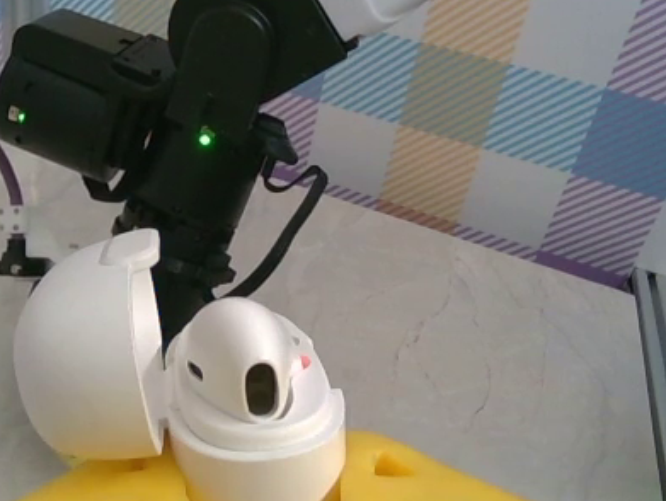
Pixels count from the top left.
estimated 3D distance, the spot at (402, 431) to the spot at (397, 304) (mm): 142
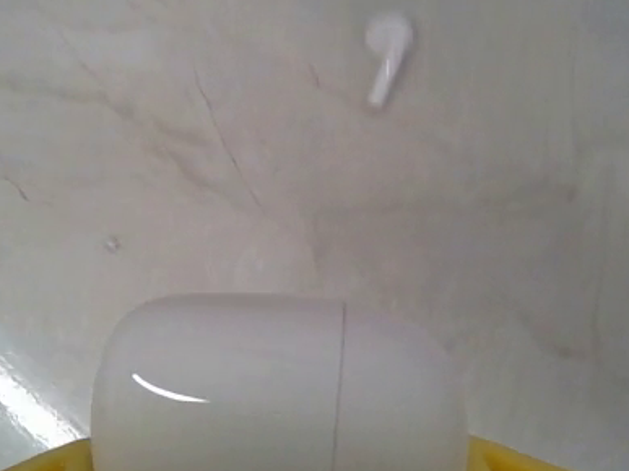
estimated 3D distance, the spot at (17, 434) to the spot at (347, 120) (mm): 161
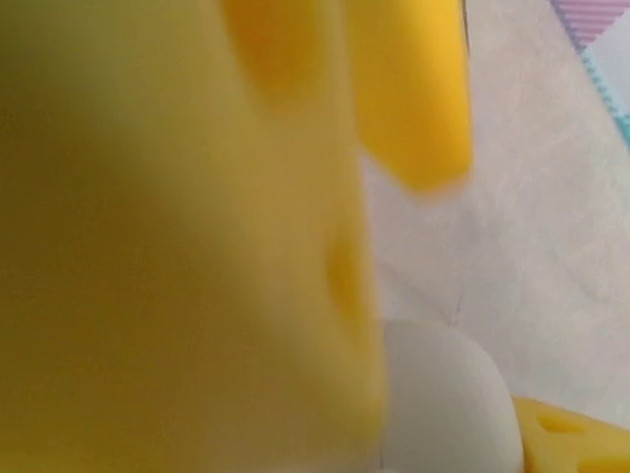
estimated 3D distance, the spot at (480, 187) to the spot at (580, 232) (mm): 96
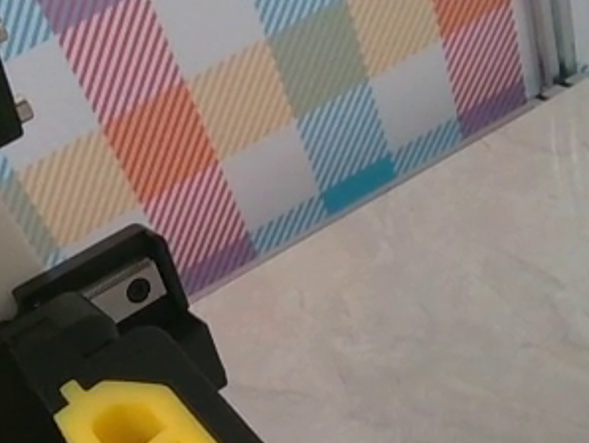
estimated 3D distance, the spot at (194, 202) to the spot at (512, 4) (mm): 390
